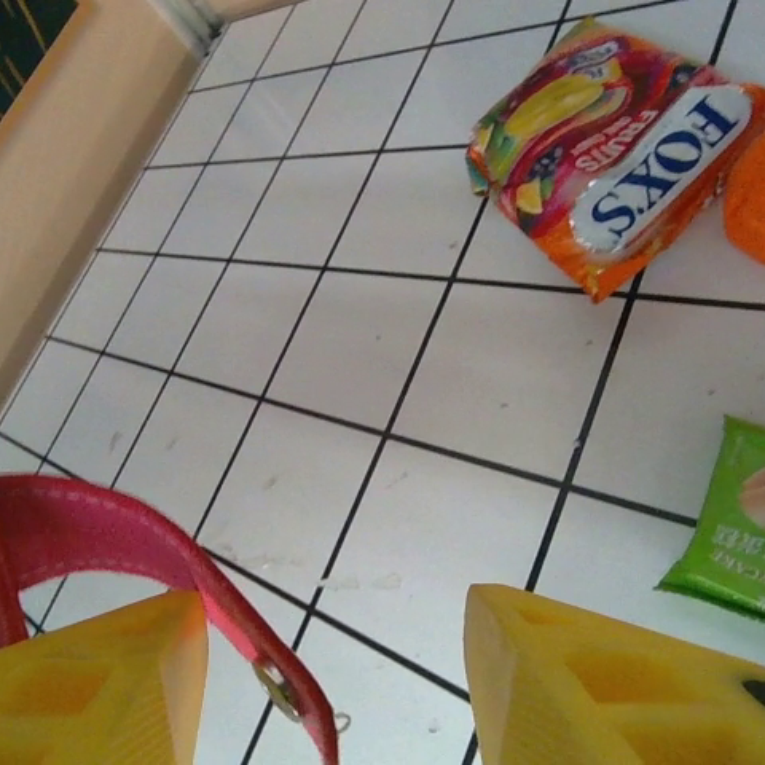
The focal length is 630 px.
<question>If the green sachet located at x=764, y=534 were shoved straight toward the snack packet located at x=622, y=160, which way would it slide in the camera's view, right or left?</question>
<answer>Left</answer>
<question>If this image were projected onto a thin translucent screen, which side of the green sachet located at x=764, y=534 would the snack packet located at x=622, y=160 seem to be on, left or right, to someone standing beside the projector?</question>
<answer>Left</answer>
